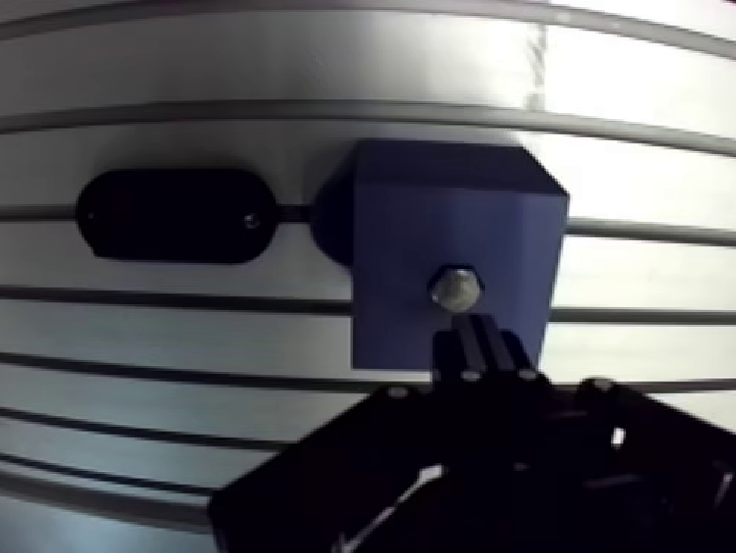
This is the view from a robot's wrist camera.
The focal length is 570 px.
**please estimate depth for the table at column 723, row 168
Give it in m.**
0.244 m

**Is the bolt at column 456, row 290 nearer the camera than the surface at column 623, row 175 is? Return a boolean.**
true

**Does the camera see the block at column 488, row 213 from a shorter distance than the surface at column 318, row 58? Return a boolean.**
true

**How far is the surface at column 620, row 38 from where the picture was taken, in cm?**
22.0 cm

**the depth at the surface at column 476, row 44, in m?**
0.226 m

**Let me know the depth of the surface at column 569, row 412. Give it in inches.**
4.5 in

